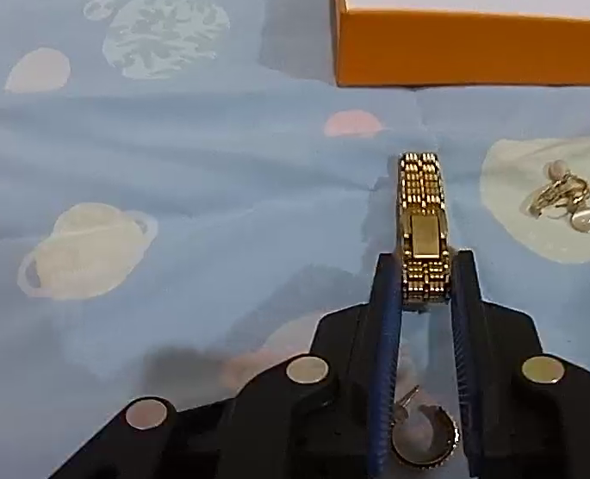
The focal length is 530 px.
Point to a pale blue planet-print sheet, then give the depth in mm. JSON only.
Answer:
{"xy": [97, 106], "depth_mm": 176}

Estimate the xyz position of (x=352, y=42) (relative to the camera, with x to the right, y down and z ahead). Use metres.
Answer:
(0.017, -0.060, 0.155)

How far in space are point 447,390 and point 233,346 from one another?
0.055 m

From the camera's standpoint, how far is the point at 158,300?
142 millimetres

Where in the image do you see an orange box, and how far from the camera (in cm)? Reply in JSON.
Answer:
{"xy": [562, 54], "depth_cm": 15.6}

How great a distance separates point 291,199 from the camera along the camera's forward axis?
0.156m

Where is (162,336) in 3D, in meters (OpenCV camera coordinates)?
(-0.036, 0.026, 0.138)

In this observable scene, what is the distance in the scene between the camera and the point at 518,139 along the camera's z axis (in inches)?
6.32

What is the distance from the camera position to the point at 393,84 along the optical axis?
172 mm

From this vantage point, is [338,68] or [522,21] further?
[338,68]

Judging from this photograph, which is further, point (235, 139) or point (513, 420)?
point (235, 139)

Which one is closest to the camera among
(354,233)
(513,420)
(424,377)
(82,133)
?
(513,420)

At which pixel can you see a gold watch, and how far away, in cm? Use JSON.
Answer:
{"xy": [422, 227], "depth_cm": 13.9}

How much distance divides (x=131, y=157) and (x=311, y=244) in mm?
66

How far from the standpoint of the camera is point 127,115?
0.570 feet

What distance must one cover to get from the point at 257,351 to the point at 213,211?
0.144ft

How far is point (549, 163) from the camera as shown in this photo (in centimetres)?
15.5

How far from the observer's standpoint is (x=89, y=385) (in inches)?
5.17

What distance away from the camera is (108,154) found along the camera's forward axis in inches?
6.56

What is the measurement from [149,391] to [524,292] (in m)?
0.104
